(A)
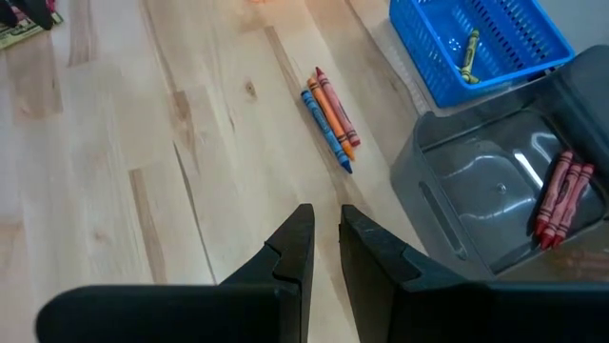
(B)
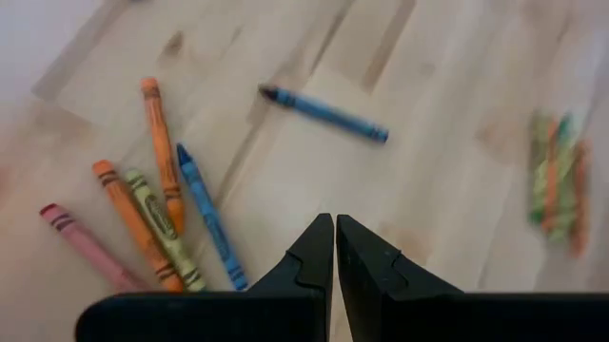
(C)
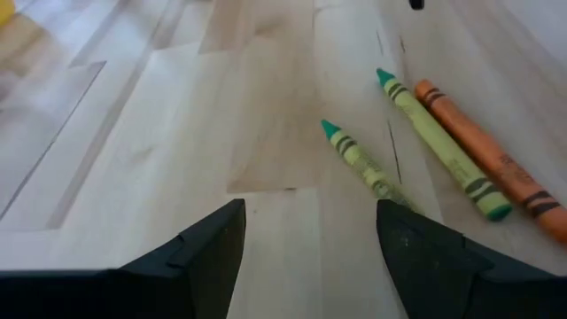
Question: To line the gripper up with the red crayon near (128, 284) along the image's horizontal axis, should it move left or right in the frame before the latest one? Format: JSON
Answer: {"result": "left"}

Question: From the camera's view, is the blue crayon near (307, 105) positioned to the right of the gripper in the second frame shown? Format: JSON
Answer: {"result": false}

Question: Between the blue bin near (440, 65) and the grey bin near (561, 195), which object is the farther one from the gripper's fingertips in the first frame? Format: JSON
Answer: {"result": "grey bin"}

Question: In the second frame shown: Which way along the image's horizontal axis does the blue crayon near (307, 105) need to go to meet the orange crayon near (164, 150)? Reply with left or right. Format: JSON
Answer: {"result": "left"}

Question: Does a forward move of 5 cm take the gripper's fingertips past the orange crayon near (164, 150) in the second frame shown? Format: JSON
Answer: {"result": false}

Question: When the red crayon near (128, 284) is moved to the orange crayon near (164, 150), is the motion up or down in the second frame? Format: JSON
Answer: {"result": "up"}

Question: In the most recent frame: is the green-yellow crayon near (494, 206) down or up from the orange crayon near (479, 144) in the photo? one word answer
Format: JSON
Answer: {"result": "down"}

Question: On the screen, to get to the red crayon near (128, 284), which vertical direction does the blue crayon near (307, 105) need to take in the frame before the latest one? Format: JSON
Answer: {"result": "down"}

